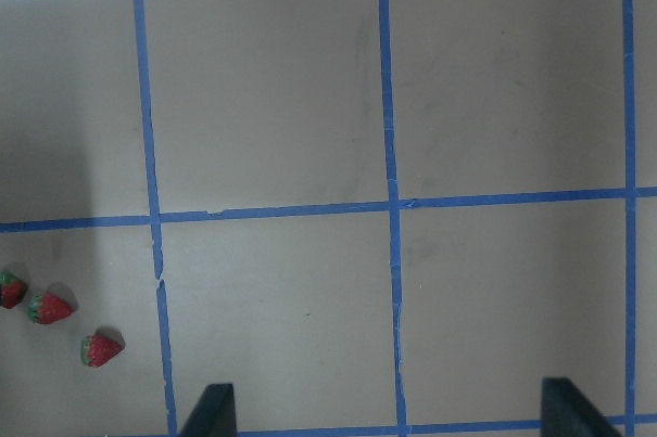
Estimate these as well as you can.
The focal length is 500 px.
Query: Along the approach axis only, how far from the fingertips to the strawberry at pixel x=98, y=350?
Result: About 334 millimetres
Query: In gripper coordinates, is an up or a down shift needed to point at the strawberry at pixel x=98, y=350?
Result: Down
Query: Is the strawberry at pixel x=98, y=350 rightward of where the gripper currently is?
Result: No
